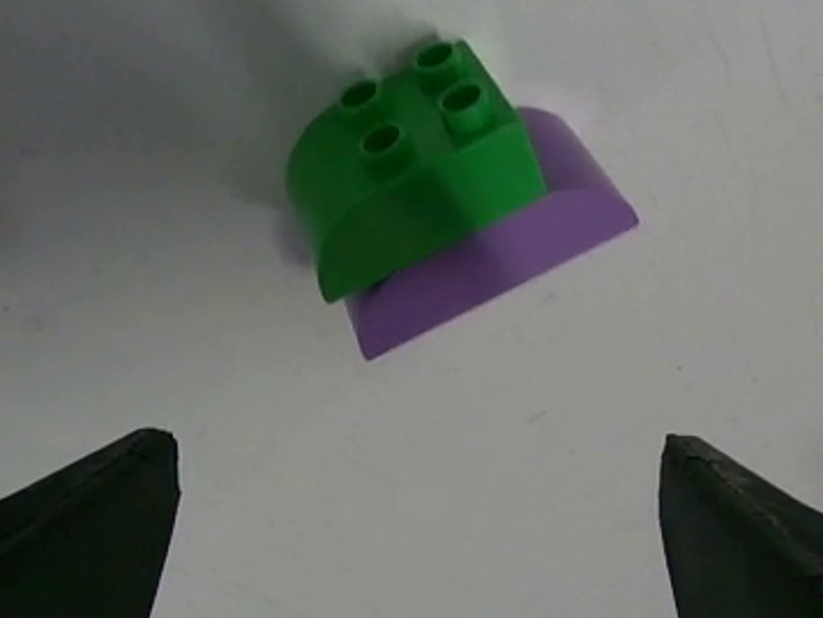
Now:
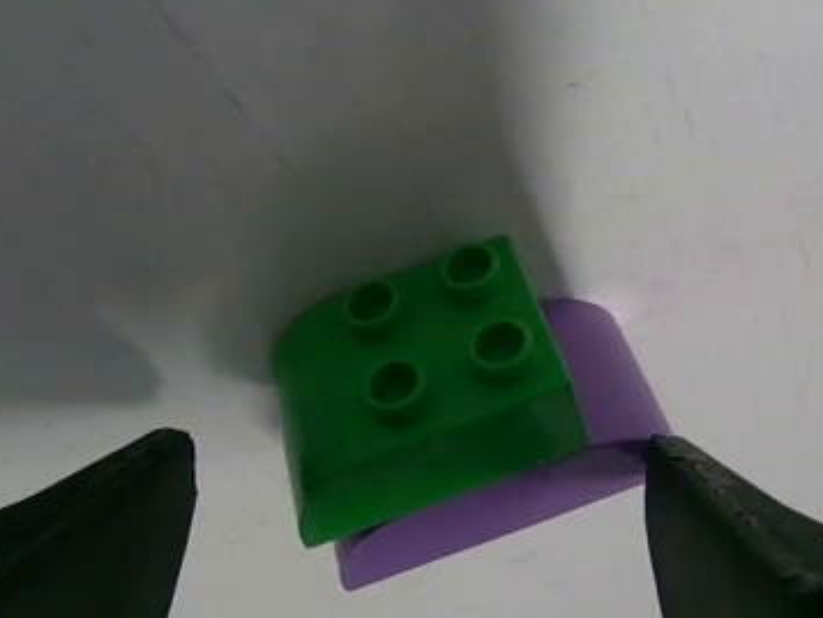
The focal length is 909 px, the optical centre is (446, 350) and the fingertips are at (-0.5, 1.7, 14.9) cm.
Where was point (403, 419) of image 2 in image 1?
[389, 168]
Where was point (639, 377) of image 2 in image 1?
[602, 175]
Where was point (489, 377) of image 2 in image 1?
[456, 129]
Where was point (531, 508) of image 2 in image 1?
[513, 268]
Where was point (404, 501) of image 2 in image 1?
[403, 248]
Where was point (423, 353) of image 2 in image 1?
[402, 118]
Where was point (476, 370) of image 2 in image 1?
[445, 122]
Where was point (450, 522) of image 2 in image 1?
[446, 283]
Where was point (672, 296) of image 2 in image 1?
[615, 102]
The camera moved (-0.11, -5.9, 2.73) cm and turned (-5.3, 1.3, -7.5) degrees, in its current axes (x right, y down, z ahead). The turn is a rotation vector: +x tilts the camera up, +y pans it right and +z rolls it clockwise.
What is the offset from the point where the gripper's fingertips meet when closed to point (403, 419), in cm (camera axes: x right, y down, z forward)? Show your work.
Match in image 1: (389, 168)
Lens distortion: small
With the camera's turn undone = (389, 168) rotated by (5.3, -1.3, 7.5) degrees = (397, 71)
Disparity in y = 71 - 419 = -348 px
Pixels from centre = 71 - 350 = -279 px
Depth = (focal length * move down - pixels from centre * move ahead) / disparity = (909 * (-5.9) - (-279) * 2.73) / (-348) = (-5363.1 - (-761.67)) / (-348) = -4601.43 / (-348) = 13.2 cm
Right of the camera = (x - centre x) * depth / focal length = (403 - 446) * 13.2 / 909 = -0.6 cm
Down from the camera = (y - centre y) * depth / focal length = (419 - 350) * 13.2 / 909 = 1.0 cm
Offset = (right, down, depth) - fingertips = (-0.6, 1.0, 13.2) - (-0.5, 1.7, 14.9) = (-0.1, -0.7, -1.7) cm
Between the fingers? maybe
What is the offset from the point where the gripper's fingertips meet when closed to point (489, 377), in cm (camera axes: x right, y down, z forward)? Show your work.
Match in image 1: (456, 129)
Lens distortion: small
With the camera's turn undone = (456, 129) rotated by (5.3, -1.3, 7.5) degrees = (471, 40)
Disparity in y = 40 - 377 = -337 px
Pixels from centre = 40 - 350 = -310 px
Depth = (focal length * move down - pixels from centre * move ahead) / disparity = (909 * (-5.9) - (-310) * 2.73) / (-337) = (-5363.1 - (-846.3)) / (-337) = -4516.8 / (-337) = 13.4 cm
Right of the camera = (x - centre x) * depth / focal length = (489 - 446) * 13.4 / 909 = 0.6 cm
Down from the camera = (y - centre y) * depth / focal length = (377 - 350) * 13.4 / 909 = 0.4 cm
Offset = (right, down, depth) - fingertips = (0.6, 0.4, 13.4) - (-0.5, 1.7, 14.9) = (1.1, -1.3, -1.5) cm
Between the fingers? no
